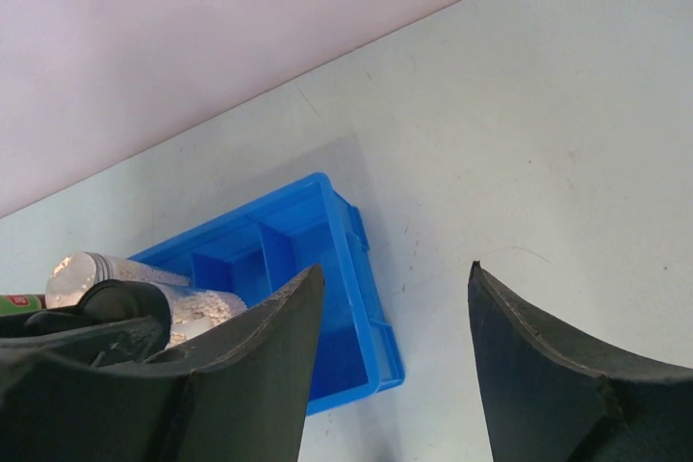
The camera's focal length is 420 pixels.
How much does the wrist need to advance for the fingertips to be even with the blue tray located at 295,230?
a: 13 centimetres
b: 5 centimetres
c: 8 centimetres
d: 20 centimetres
d
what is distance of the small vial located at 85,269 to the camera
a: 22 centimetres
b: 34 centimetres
b
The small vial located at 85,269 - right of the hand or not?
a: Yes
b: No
b
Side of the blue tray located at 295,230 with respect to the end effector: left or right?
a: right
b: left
b
